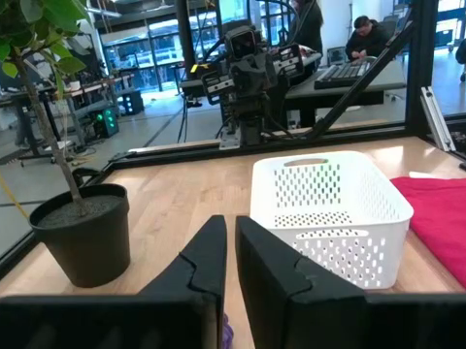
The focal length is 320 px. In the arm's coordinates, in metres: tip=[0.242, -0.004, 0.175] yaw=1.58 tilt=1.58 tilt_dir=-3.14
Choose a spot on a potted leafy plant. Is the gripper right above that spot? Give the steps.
Potted leafy plant: at (3, 30)
Going straight down, the gripper lands: below the picture
Error right in the picture ≈ -0.163 m
Error up in the picture ≈ 0.191 m
Picture right, in the arm's axes = (cos(yaw), sin(yaw)) = (cos(1.58), sin(1.58)) = (-0.009, 1.000)
Picture up, in the arm's axes = (-sin(yaw), cos(yaw)) = (-1.000, -0.009)
Move = error right * picture right + error up * picture up = -0.163 * (-0.009, 1.000) + 0.191 * (-1.000, -0.009) = (-0.190, -0.165) m
Goal = tip + move = (0.242, -0.004) + (-0.190, -0.165) = (0.052, -0.169) m
Distance to move = sqrt((-0.190)^2 + (-0.165)^2) = 0.252 m
Lined up (within 0.02 m)? 0.252 >= 0.02, so no
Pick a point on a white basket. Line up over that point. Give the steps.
White basket: at (327, 203)
Going straight down, the gripper lands: below the picture
Error right in the picture ≈ 0.150 m
Error up in the picture ≈ 0.327 m
Picture right, in the arm's axes = (cos(yaw), sin(yaw)) = (cos(1.58), sin(1.58)) = (-0.009, 1.000)
Picture up, in the arm's axes = (-sin(yaw), cos(yaw)) = (-1.000, -0.009)
Move = error right * picture right + error up * picture up = 0.150 * (-0.009, 1.000) + 0.327 * (-1.000, -0.009) = (-0.328, 0.147) m
Goal = tip + move = (0.242, -0.004) + (-0.328, 0.147) = (-0.086, 0.143) m
Distance to move = sqrt((-0.328)^2 + 0.147^2) = 0.359 m
Lined up before moving (within 0.02 m)? 0.359 >= 0.02, so no
